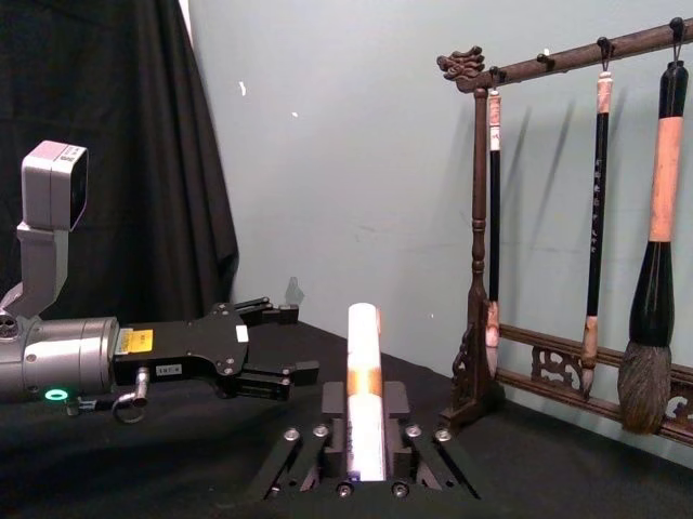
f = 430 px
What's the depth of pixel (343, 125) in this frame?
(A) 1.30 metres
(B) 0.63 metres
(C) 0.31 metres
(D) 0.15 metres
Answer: (B)
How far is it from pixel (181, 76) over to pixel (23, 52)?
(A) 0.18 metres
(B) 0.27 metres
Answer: (B)
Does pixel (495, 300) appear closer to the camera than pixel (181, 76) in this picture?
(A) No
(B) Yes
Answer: (B)
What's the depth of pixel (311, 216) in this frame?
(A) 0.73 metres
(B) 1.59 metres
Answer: (A)
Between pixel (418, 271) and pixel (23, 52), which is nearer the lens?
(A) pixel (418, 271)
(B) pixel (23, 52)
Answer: (A)
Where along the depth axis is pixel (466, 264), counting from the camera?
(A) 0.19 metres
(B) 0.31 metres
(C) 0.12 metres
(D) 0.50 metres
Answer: (D)
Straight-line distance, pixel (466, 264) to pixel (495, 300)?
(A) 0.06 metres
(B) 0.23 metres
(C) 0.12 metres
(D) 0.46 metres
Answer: (C)
